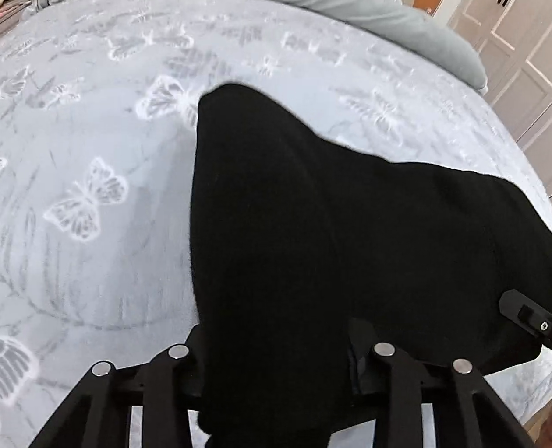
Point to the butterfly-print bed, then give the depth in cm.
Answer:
(62,207), 16.6 cm

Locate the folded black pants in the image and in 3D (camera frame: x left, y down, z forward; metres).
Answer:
(369, 230), at (-0.062, 0.004, 0.172)

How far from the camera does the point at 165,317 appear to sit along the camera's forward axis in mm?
153

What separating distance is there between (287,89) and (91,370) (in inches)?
13.64

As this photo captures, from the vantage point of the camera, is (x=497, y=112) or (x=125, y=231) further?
(x=497, y=112)

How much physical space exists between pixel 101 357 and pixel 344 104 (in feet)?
1.245

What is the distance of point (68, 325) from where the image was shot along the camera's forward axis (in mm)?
128

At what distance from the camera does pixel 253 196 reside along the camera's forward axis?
11.2cm

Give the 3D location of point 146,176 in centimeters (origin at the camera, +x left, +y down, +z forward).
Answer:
(10.6, -4.0, 20.1)

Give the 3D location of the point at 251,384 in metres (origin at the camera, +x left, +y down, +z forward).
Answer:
(0.007, 0.045, 0.066)

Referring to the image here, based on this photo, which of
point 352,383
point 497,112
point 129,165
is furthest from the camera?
point 497,112

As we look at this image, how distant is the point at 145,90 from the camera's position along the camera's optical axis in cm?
25.7

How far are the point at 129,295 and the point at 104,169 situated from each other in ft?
0.371

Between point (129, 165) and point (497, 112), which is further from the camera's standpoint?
point (497, 112)

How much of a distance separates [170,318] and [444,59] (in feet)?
3.576

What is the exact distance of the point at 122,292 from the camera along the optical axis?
0.501 feet

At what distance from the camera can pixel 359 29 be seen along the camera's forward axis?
0.667 metres

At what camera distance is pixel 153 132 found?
22.7 centimetres

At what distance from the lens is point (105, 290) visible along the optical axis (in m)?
0.149
